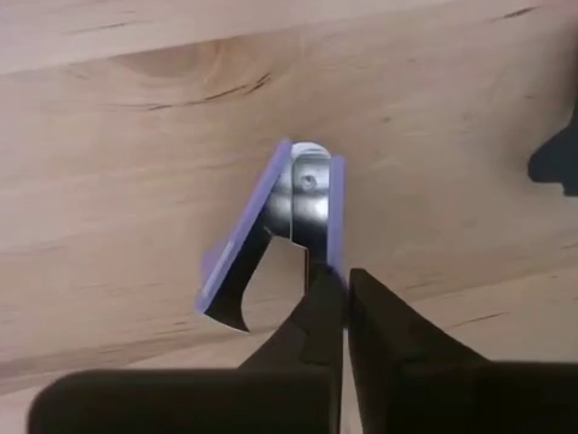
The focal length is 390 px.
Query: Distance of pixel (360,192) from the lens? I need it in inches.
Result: 4.7 inches.
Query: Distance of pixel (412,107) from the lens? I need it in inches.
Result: 4.4 inches.
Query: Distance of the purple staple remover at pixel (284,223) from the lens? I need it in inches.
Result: 4.3 inches.
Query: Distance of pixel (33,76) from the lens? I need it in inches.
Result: 4.0 inches.
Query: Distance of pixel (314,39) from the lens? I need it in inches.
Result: 4.1 inches.
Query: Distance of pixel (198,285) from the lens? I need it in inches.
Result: 4.9 inches.
